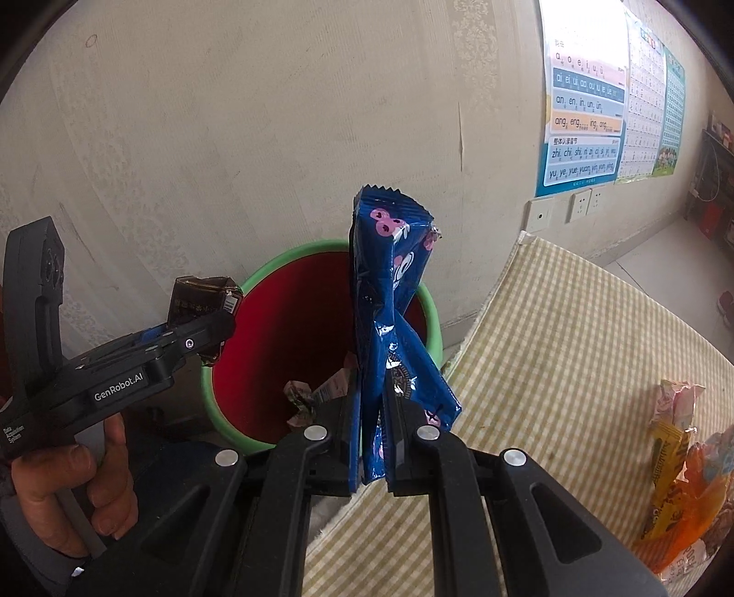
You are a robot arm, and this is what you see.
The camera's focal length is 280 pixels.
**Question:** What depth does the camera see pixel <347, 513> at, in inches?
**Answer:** It's roughly 6.8 in from the lens.

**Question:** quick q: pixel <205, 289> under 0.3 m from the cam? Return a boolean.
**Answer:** true

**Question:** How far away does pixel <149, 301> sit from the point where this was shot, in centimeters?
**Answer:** I'd say 37.3 cm.

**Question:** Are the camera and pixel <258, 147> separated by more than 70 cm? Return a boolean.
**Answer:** false

